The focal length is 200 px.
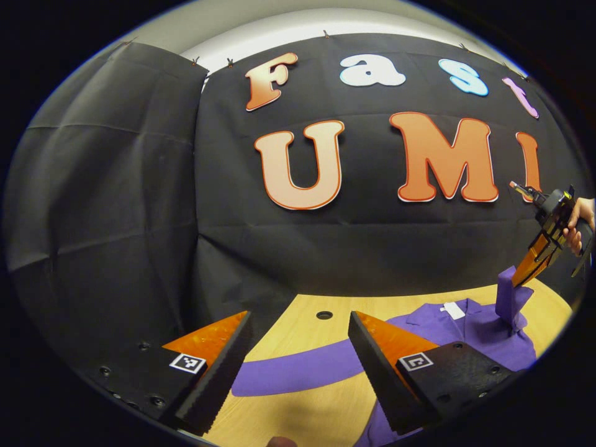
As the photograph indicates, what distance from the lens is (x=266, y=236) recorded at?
780mm

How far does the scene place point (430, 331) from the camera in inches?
15.81

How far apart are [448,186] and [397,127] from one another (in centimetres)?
26.8

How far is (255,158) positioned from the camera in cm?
73.6

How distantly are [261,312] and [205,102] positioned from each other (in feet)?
4.069

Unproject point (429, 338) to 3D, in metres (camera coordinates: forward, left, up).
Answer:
(0.376, -0.373, -0.364)

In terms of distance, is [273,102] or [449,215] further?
[273,102]

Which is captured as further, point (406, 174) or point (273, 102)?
point (273, 102)

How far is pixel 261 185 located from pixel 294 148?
0.670 feet

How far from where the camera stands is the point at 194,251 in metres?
0.791

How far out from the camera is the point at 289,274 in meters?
0.796

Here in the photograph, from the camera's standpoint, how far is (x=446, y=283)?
57.7 centimetres

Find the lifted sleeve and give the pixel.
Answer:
(508, 298)

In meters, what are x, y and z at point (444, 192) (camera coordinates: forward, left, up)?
(0.498, -0.462, 0.113)

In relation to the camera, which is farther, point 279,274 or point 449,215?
point 279,274

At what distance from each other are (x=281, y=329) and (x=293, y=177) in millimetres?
583

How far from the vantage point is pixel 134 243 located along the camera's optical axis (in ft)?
1.632

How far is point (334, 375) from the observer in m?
0.318
